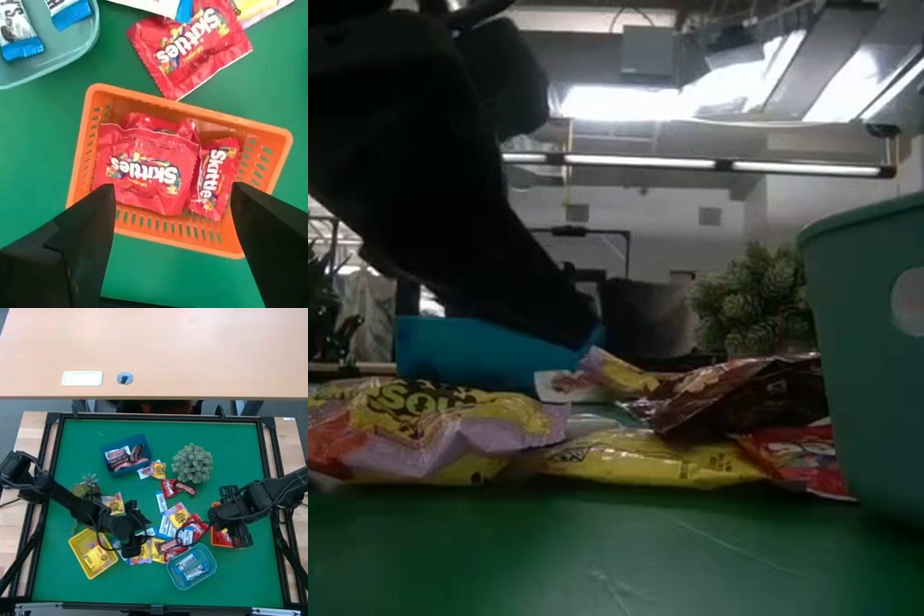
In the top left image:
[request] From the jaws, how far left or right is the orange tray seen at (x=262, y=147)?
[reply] Right: 0.085 m.
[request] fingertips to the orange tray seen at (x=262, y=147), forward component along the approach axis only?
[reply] Roughly 0.119 m.
